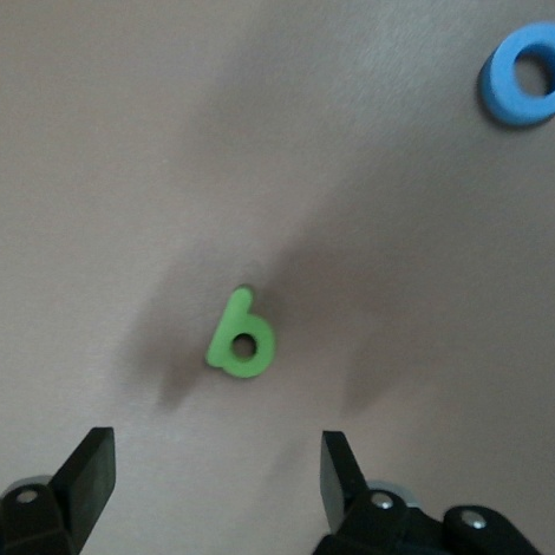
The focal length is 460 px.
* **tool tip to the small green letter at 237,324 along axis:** 2 centimeters
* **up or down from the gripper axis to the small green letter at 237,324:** up
